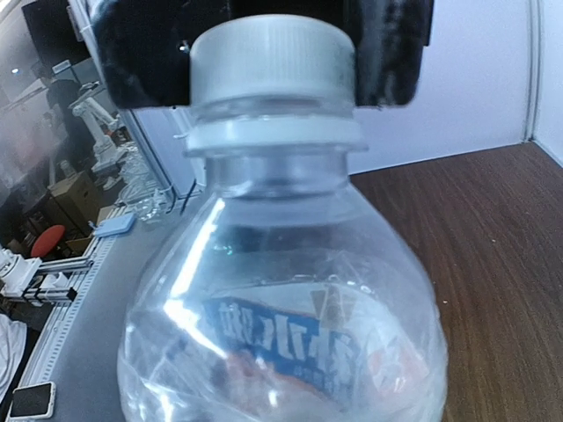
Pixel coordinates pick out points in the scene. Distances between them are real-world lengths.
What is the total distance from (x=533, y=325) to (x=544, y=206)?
0.876ft

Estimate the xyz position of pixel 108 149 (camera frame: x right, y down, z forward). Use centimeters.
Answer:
(-80.1, -27.2, 117.0)

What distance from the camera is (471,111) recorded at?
0.603 m

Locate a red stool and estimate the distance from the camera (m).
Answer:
[40,239], 1.643 m

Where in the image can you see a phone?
(31, 400)

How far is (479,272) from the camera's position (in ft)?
1.264

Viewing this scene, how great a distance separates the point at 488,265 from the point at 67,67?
1.033 metres

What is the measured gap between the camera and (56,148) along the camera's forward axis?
2641mm

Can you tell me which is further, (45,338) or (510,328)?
(45,338)

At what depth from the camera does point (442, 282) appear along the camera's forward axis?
0.398m

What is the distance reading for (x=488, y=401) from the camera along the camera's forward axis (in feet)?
0.807

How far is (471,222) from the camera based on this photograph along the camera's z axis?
462 mm

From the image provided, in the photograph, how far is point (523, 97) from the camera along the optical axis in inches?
22.08

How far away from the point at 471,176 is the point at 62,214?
2.896m

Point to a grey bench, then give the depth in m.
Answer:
(88, 316), 0.538 m

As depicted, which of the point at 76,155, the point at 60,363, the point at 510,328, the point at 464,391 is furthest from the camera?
the point at 76,155

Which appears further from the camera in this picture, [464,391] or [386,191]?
[386,191]

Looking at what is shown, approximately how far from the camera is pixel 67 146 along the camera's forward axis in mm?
2814

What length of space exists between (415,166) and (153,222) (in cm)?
67.6

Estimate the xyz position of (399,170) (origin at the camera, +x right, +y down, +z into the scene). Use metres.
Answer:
(0.258, -0.088, 0.638)
